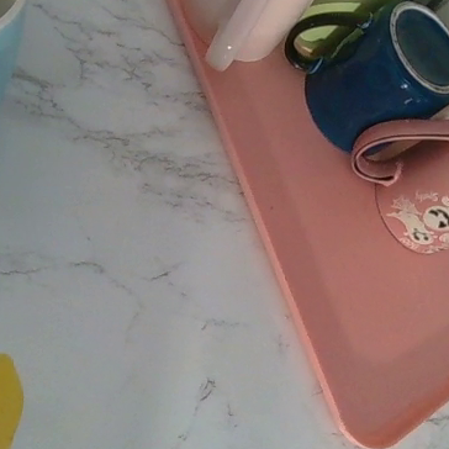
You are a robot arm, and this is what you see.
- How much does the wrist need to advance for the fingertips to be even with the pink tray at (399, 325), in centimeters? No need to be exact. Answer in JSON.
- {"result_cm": 21}
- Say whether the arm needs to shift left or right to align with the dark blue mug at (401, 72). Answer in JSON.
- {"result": "right"}
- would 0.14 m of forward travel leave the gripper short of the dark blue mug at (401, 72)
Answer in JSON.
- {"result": true}
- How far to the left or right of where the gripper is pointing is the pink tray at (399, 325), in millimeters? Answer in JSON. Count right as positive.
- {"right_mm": 100}
